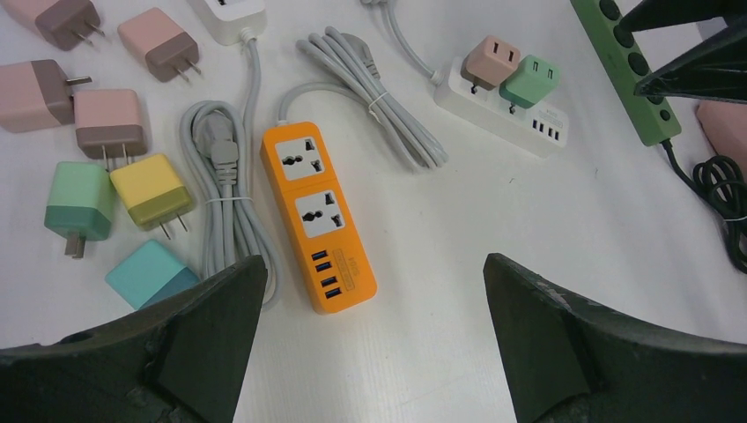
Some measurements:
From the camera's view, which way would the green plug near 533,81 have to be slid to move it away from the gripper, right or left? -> right
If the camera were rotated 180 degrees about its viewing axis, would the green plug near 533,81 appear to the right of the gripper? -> no
